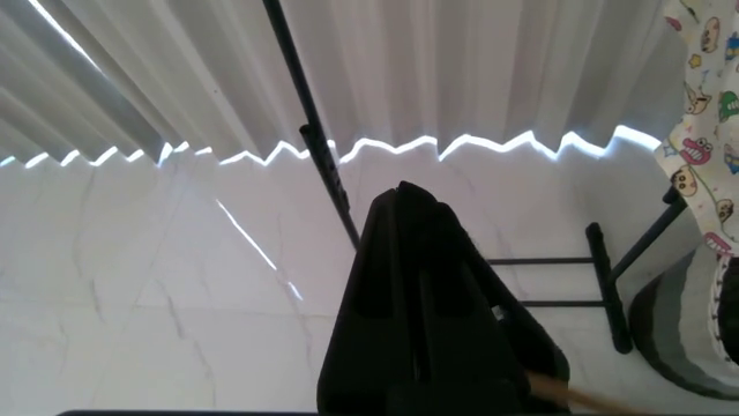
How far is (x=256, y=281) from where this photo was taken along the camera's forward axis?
1.329m

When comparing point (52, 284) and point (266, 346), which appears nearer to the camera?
point (266, 346)

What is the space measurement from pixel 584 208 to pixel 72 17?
1.780 metres

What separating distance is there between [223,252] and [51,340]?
68.3 cm

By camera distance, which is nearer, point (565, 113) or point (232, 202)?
point (565, 113)

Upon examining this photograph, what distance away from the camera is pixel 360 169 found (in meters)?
1.507

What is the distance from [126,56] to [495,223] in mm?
1384

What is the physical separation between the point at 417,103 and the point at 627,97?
678mm

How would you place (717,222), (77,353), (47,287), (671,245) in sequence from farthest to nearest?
(47,287)
(77,353)
(671,245)
(717,222)

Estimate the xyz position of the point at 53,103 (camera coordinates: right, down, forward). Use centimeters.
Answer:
(-126.6, -43.4, 149.9)

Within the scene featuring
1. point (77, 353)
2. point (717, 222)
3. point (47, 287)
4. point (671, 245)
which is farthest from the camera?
point (47, 287)

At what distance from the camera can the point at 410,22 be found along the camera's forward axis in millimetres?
1091

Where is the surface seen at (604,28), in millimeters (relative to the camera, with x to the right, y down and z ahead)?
(658, -503, 1020)

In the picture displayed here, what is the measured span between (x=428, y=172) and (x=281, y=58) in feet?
2.189

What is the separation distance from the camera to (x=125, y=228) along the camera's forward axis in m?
1.539

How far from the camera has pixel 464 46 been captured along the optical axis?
114.5 centimetres

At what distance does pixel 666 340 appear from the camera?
0.824 m

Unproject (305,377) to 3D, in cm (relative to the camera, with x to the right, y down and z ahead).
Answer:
(-18.4, 50.7, 113.4)

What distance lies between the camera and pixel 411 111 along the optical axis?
1394 mm

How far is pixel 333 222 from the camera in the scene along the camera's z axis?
1.401 metres

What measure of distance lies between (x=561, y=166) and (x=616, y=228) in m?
0.280

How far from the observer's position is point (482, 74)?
122.8cm

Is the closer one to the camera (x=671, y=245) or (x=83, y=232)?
(x=671, y=245)
